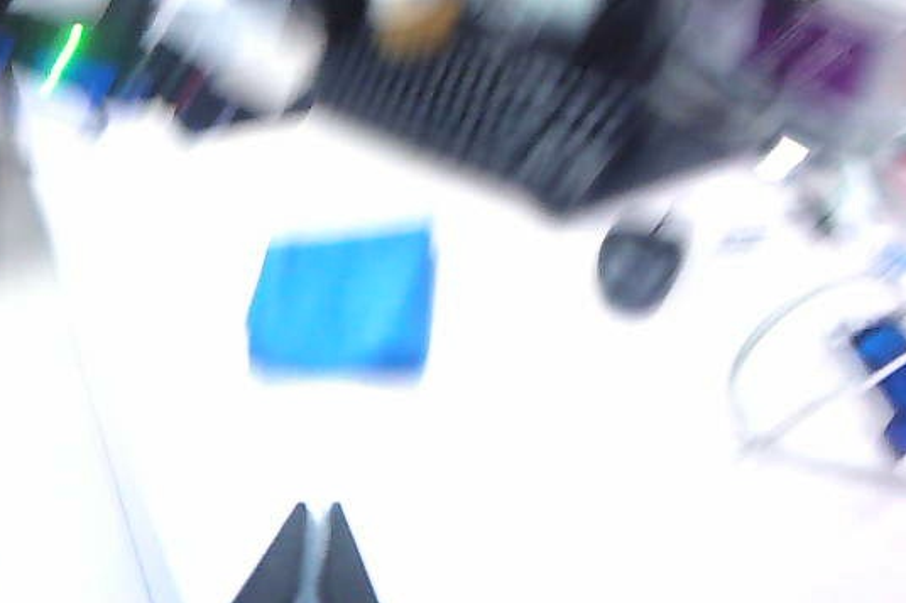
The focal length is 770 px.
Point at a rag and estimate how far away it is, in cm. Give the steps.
Pixel: (342, 299)
Endpoints: (252, 301), (431, 301)
Size in pixels = 431 − 252 = 179 px
True size ≈ 14.7 cm
Depth = focal length × true size / size in pixels = 770 × 14.7 / 179 = 63.2 cm
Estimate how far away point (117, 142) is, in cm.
83.9
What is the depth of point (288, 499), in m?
0.49
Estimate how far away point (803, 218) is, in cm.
62.9
